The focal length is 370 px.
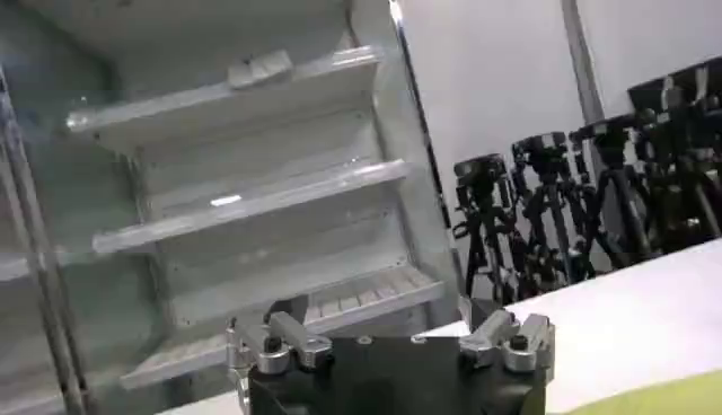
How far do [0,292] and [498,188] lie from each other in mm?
1674

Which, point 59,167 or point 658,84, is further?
point 658,84

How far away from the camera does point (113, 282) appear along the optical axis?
43.25 inches

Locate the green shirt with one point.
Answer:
(676, 397)

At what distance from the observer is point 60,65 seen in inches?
42.21

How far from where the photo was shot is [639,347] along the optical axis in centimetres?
40.9

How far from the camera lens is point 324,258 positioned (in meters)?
1.392

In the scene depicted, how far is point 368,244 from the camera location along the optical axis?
141.4cm

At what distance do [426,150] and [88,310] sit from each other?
95.7cm

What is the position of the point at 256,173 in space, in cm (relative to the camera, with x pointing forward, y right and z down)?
(138.5, -39.2, -14.6)

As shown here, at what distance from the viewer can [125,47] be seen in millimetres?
1263

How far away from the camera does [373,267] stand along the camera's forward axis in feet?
4.641

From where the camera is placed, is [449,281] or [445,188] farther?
[445,188]

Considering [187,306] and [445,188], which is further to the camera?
[445,188]

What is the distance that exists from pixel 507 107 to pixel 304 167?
0.981 metres

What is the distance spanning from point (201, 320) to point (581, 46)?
6.589 ft

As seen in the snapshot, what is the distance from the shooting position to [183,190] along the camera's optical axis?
134.7 centimetres

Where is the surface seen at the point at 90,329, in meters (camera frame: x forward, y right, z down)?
(0.929, -0.683, 0.296)
